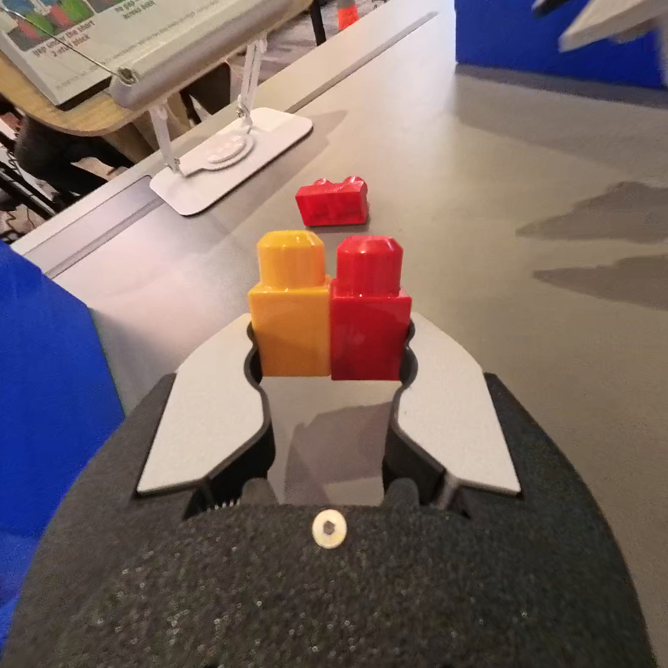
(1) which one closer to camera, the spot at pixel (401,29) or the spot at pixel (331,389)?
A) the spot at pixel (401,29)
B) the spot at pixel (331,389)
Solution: B)
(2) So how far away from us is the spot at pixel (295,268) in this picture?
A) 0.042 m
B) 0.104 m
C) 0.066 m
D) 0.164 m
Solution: B)
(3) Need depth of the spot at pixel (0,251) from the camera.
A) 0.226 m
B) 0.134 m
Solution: A)
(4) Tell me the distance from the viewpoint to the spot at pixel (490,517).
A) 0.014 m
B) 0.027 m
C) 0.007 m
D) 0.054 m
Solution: D)
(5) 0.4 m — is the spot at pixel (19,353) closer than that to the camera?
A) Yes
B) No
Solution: A)
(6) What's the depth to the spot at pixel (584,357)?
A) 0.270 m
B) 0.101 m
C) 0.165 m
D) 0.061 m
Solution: C)
